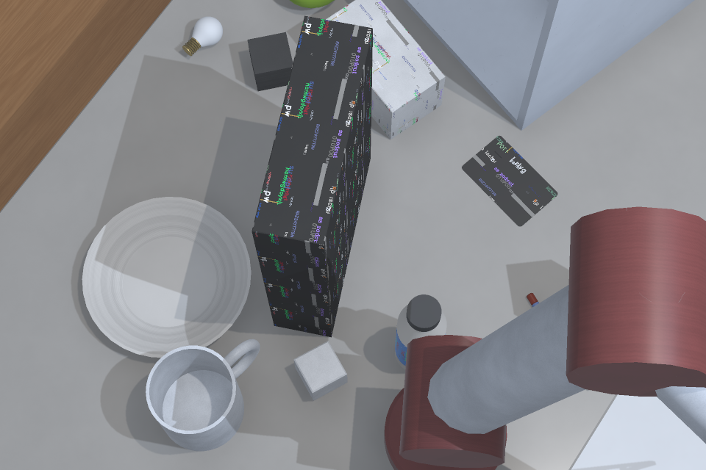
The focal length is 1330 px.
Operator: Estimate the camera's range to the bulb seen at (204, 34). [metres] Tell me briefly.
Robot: The depth is 1.36 m.
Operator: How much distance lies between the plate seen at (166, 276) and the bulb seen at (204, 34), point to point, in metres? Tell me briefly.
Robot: About 0.25 m.
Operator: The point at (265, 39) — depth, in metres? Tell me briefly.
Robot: About 1.34 m from the camera.
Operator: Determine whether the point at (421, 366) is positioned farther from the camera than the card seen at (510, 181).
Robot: Nope
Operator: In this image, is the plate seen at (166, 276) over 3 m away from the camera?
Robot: Nope
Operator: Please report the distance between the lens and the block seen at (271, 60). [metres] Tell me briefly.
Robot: The depth is 1.33 m.
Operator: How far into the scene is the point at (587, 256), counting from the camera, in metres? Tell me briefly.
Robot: The point at (587, 256) sits about 0.78 m away.
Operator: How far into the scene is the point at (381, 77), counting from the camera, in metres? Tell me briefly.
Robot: Approximately 1.29 m.
